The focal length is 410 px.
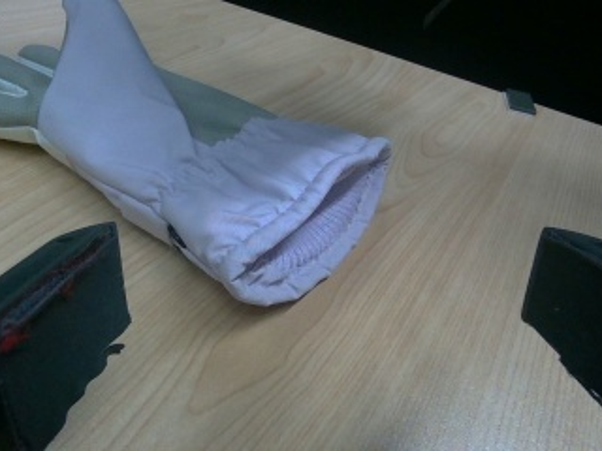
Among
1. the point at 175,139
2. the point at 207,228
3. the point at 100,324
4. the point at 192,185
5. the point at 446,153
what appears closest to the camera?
the point at 100,324

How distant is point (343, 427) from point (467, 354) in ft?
0.189

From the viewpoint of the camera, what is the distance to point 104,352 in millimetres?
77

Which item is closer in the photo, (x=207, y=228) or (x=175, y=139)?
(x=207, y=228)

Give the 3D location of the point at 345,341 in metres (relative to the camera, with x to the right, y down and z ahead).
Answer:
(0.016, 0.042, 0.149)

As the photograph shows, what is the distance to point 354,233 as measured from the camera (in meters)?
0.182

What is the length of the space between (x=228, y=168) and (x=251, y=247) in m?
0.048

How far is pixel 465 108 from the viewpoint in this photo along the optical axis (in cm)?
33.0

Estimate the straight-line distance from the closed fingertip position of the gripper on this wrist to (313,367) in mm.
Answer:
47

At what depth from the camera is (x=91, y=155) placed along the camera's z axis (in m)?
0.166

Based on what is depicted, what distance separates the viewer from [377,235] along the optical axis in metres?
0.197

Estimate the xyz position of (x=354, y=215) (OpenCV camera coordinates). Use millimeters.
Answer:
(24, -5, 182)

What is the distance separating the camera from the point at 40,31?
33.6 cm

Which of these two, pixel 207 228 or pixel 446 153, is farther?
pixel 446 153

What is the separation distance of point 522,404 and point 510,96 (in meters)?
0.292

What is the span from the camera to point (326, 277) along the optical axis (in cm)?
16.8

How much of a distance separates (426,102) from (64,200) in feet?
0.879

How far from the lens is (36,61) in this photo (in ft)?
0.793

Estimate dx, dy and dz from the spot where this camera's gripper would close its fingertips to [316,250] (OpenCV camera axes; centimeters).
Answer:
(0.1, 0.3, 5.1)

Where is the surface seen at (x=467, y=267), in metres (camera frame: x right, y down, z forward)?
(0.076, 0.019, 0.189)

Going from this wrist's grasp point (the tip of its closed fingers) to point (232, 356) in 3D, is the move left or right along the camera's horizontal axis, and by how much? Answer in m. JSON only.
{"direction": "left", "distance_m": 0.029}

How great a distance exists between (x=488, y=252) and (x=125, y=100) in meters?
0.184

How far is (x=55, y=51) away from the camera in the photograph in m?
0.257

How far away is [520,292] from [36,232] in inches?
8.20

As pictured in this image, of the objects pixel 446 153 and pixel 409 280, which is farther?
pixel 446 153

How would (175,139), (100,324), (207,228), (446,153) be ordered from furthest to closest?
(446,153) > (175,139) > (207,228) > (100,324)

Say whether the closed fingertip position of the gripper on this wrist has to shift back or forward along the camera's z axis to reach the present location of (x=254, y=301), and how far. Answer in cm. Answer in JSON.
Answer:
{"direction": "forward", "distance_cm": 2.3}
